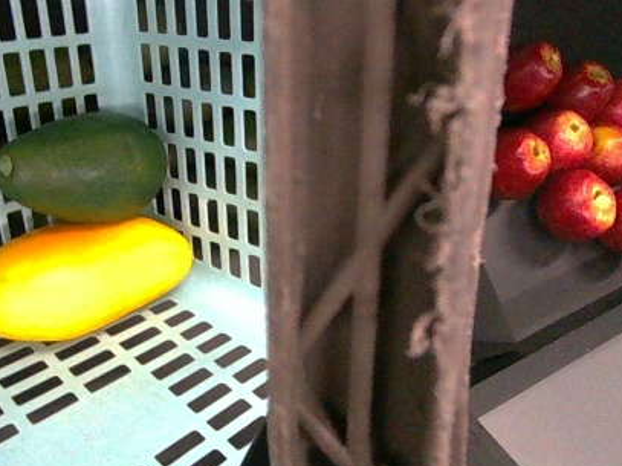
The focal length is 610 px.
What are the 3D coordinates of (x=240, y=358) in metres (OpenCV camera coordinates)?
(-0.035, 0.062, 0.301)

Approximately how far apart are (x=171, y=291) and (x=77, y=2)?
16.3 centimetres

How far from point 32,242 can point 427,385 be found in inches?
11.37

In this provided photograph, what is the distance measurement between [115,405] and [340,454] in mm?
238

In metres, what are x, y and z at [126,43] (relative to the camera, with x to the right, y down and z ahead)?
(-0.100, -0.102, 0.324)

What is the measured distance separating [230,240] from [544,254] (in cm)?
44.2

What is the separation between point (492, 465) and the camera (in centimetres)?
6.9

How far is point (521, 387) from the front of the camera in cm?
54.6

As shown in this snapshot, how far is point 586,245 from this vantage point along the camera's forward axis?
2.275 feet

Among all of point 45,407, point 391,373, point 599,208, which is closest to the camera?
point 391,373

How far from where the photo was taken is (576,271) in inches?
26.50

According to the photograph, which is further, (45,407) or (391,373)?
(45,407)

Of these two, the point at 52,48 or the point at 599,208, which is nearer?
the point at 52,48

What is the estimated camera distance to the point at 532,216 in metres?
0.68

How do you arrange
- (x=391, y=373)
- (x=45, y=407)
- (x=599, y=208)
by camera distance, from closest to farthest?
(x=391, y=373) < (x=45, y=407) < (x=599, y=208)

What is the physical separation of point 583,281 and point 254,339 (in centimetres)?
48.2

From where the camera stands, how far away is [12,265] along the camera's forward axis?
287 millimetres

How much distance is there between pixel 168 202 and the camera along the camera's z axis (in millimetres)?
355

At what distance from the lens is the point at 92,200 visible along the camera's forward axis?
0.30m

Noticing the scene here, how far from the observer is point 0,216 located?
318mm

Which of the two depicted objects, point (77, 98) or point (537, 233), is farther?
point (537, 233)

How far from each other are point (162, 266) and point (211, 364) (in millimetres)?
65

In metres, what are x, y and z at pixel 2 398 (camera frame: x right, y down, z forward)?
(-0.140, 0.075, 0.270)
